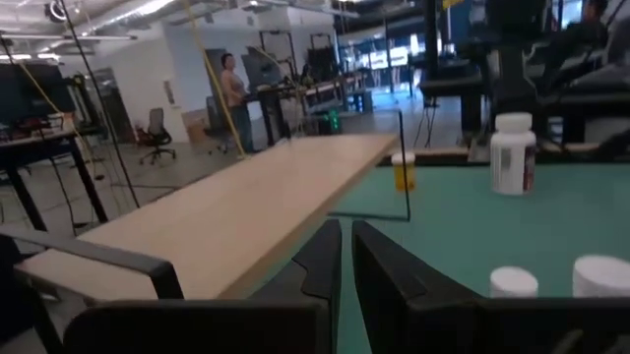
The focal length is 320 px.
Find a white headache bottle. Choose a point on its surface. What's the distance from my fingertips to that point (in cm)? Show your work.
Where the fingertips would meet: at (347, 235), depth ~ 11.0 cm
White headache bottle: at (513, 143), depth ~ 51.4 cm
Ahead = object depth - fingertip depth = 51.4 - 11.0 = 40.4 cm
Right of the fingertips ~ 30.8 cm
Down from the fingertips ~ -7.9 cm
Straight-line distance = sqrt(ahead**2 + right**2 + down**2) = sqrt(40.4**2 + 30.8**2 + (-7.9)**2) = 51.4 cm
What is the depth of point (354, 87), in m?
4.11
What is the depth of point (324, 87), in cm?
419.5
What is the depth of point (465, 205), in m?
0.53
